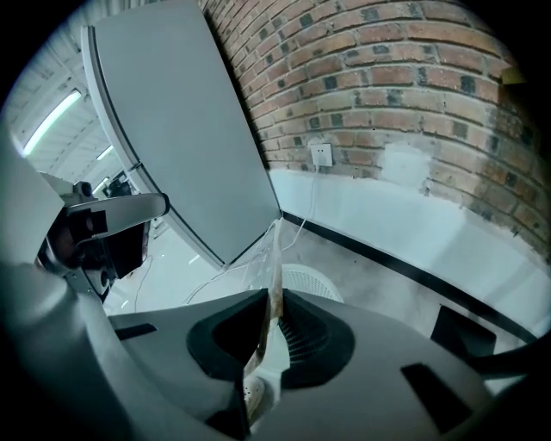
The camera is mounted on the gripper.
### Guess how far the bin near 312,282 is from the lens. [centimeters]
Around 33.5 cm.

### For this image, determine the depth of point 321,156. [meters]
Around 0.459 m.

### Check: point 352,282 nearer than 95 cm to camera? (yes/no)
Yes.

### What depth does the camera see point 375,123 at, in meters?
Around 0.254 m.

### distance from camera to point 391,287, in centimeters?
Around 40.5 cm.

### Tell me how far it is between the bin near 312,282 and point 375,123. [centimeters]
Around 48.4 cm.

